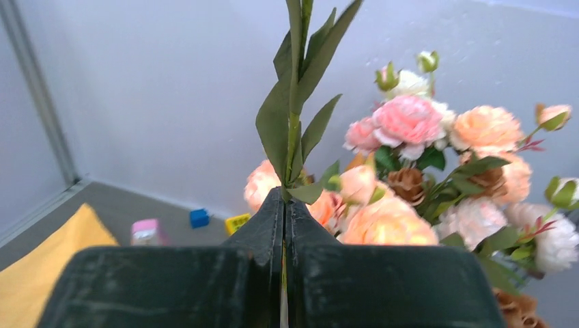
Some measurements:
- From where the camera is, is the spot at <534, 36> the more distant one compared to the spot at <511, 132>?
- Yes
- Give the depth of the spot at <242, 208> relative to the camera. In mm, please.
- I'd estimate 773 mm.
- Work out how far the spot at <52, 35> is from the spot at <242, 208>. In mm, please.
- That's roughly 580 mm.
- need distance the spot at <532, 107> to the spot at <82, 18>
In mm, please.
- roughly 874 mm
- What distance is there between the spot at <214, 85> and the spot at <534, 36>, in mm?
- Somewhere around 555 mm.
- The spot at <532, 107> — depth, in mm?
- Maybe 495 mm.
